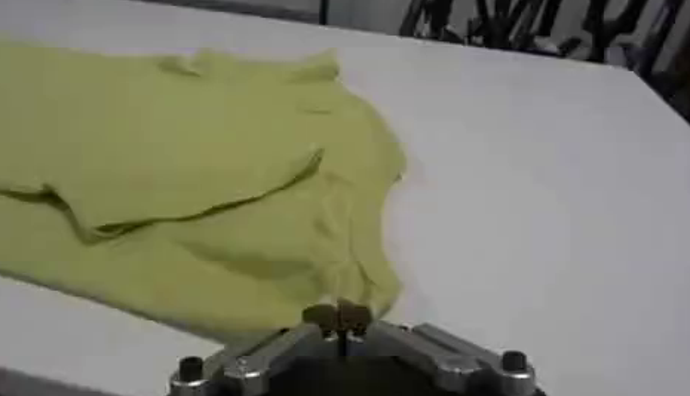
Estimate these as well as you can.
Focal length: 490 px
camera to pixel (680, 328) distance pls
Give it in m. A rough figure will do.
around 0.28 meters
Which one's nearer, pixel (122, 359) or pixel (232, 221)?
pixel (122, 359)
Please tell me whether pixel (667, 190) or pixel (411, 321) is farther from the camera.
pixel (667, 190)
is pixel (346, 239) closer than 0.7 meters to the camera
yep
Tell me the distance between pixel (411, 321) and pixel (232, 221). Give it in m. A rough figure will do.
around 0.12 meters
